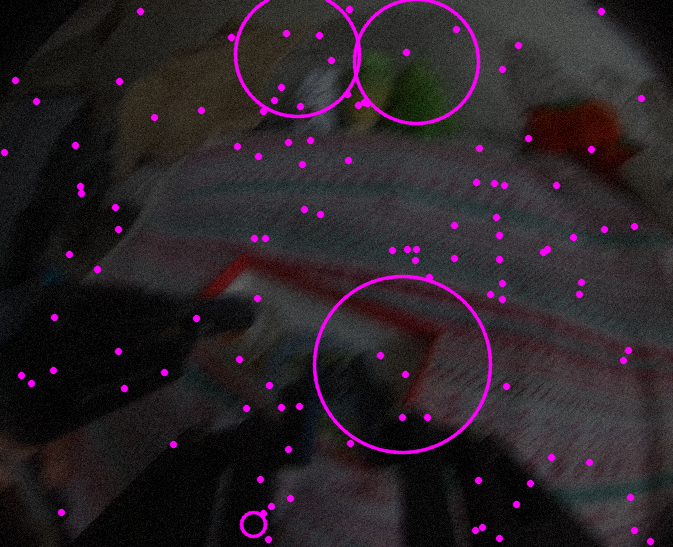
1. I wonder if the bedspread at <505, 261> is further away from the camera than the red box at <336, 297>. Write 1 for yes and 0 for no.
1
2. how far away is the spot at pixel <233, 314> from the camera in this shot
Around 0.131 m.
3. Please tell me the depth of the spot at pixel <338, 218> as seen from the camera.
The camera is 0.287 m from the spot at pixel <338, 218>.
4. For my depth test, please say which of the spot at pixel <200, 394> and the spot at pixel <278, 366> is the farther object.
the spot at pixel <200, 394>
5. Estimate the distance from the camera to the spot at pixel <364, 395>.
Estimated at 0.085 m.
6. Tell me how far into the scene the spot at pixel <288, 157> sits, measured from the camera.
I'd say 0.406 m.
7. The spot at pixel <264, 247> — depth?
About 0.284 m.
